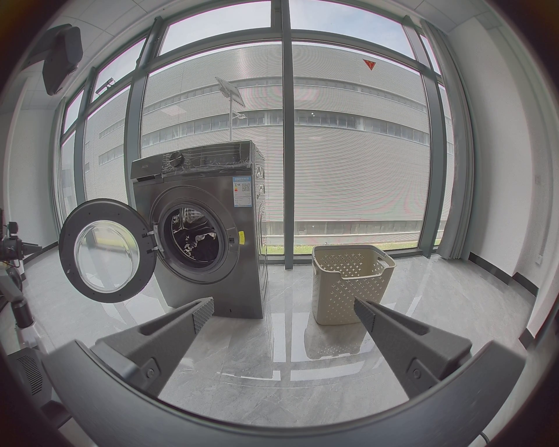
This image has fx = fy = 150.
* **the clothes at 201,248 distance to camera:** 650mm
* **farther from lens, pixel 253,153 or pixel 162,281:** Pixel 162,281
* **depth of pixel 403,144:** 1001mm
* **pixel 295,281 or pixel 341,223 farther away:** Pixel 341,223
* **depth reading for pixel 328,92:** 900mm
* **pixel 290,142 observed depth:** 930mm
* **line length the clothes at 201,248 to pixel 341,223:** 1062mm
